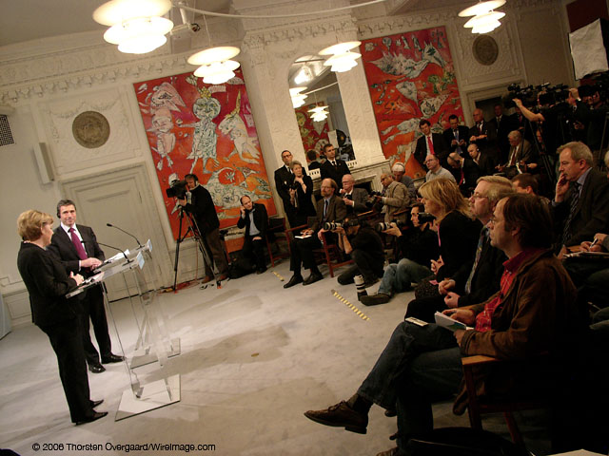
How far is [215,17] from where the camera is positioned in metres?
8.31

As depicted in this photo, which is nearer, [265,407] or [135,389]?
[265,407]

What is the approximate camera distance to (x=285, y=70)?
8305mm

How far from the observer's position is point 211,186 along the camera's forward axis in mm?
8430

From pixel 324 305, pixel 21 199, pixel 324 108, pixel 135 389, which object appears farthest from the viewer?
pixel 324 108

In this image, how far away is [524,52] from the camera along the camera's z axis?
32.4 ft

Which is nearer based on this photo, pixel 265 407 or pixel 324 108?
pixel 265 407

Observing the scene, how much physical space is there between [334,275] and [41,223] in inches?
146

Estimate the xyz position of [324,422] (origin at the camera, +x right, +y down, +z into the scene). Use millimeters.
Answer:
(99, 941, 2322)

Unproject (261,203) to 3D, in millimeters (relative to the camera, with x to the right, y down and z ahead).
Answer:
(-749, -420, 8305)

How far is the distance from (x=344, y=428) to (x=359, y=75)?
24.3ft

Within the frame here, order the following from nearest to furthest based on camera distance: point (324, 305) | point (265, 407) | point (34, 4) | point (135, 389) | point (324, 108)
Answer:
point (265, 407) < point (135, 389) < point (324, 305) < point (34, 4) < point (324, 108)

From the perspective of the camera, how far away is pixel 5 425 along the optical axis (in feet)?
12.5

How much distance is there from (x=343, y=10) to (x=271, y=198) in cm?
353

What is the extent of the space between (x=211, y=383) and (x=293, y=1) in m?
6.68

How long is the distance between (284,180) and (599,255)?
5.55 metres

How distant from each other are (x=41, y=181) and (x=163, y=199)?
1932 mm

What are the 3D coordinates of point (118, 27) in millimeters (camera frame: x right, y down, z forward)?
(-1346, -1456, 3473)

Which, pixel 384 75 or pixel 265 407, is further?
pixel 384 75

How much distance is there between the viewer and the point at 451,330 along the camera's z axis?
216 cm

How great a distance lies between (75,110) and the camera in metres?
7.99

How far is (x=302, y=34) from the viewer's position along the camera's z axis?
838 cm

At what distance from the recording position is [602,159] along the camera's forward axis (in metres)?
5.22
